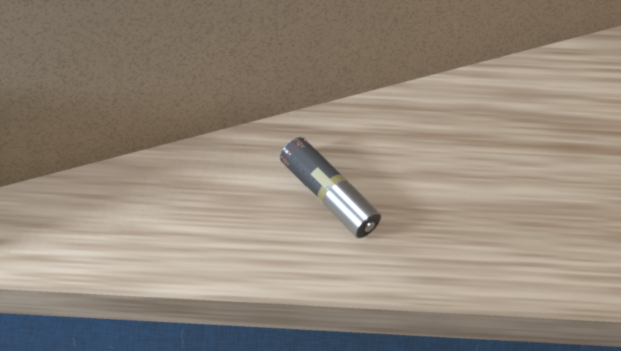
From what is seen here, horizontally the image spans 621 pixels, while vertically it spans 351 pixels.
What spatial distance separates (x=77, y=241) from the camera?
0.636 metres

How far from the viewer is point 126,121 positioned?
648 millimetres

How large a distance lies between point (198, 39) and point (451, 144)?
0.520 ft

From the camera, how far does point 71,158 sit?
0.657m

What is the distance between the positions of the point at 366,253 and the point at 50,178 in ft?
0.589

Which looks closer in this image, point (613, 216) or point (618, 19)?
point (613, 216)

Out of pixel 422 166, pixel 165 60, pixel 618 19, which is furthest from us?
pixel 618 19

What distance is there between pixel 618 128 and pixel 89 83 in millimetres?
298

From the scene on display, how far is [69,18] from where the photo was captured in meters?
0.574

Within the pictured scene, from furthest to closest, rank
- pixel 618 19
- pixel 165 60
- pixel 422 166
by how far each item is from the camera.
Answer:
pixel 618 19 → pixel 422 166 → pixel 165 60

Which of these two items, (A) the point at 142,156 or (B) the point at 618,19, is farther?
(B) the point at 618,19

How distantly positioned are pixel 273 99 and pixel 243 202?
0.212 feet

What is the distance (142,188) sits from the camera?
65.7cm

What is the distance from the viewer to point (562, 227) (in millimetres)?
643

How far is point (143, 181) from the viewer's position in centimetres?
65.9

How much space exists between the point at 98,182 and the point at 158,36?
100 millimetres

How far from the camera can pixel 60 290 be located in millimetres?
620

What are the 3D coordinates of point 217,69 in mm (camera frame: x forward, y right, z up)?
(639, -50, 57)

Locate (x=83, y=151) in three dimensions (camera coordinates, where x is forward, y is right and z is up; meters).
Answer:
(0.655, -0.125, 0.013)

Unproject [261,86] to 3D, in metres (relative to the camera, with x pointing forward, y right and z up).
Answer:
(0.662, -0.027, 0.049)

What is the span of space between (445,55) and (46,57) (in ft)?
0.768

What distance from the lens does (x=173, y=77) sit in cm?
63.2
